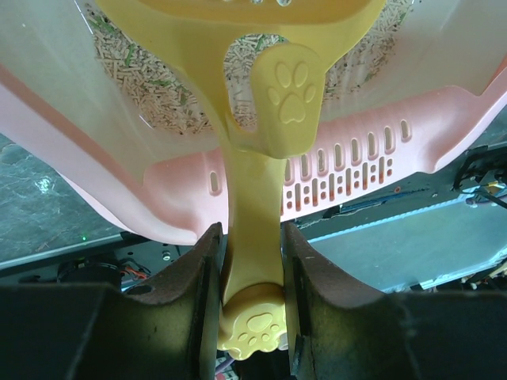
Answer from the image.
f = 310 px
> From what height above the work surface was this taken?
roughly 21.7 cm
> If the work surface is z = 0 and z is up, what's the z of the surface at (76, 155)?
roughly 11.9 cm
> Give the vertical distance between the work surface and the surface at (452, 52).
roughly 4.5 cm
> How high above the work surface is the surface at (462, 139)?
roughly 10.3 cm
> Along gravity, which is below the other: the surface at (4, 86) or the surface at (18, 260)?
the surface at (18, 260)
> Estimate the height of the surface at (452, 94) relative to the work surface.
roughly 8.1 cm
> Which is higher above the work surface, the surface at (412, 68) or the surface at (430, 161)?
the surface at (430, 161)
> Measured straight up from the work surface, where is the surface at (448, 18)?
roughly 2.6 cm
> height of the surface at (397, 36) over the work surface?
roughly 0.0 cm
